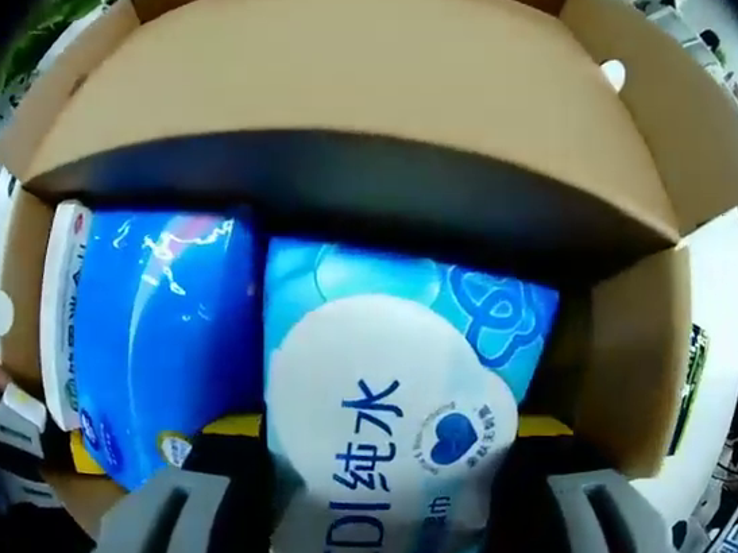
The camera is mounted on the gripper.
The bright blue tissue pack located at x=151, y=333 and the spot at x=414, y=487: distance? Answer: approx. 9.5 cm
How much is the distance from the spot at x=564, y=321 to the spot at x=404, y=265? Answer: approx. 6.1 cm
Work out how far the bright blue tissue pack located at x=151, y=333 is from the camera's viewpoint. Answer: approx. 7.1 cm
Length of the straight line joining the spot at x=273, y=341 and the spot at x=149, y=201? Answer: approx. 7.3 cm
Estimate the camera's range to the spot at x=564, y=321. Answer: approx. 8.1 cm
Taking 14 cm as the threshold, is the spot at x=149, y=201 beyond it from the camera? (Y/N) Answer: N
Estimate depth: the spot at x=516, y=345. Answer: approx. 7.9 cm
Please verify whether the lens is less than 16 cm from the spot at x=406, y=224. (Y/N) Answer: Y
